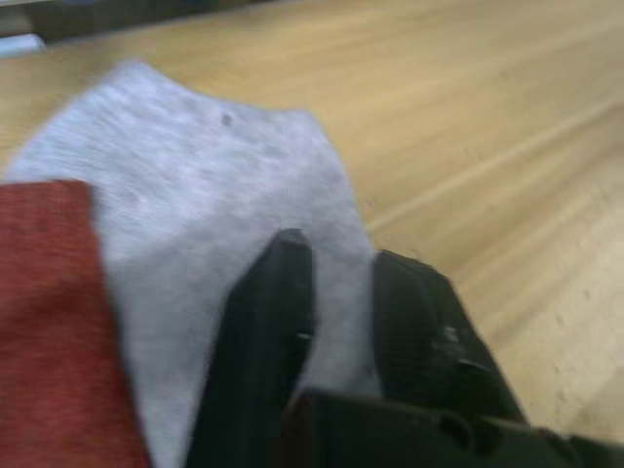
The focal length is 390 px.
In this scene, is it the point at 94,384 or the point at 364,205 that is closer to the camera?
the point at 94,384

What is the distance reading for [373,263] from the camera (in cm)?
10.7

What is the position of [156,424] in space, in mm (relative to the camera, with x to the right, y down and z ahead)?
(-33, 41, 82)

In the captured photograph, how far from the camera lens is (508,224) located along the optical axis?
0.143 meters

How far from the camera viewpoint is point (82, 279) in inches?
3.48

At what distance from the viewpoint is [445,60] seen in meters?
0.180

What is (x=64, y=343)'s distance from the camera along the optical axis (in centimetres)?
8.4

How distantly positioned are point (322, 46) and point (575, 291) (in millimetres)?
144

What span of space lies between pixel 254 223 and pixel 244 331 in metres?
0.045

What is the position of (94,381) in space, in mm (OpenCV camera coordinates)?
(-47, 32, 83)

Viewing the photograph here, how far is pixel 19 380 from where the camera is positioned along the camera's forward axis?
0.267 ft

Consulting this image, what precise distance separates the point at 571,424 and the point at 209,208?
0.126 metres

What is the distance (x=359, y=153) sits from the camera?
0.150m

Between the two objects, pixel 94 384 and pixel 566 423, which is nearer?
pixel 94 384

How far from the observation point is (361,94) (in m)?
0.165

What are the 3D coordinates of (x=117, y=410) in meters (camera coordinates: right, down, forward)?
(-0.041, 0.038, 0.081)

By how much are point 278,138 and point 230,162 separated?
0.018 meters

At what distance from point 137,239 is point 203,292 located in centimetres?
2.2

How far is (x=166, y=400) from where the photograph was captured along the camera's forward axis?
84 millimetres

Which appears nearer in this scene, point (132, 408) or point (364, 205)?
point (132, 408)

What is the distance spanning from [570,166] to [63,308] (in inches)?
7.31
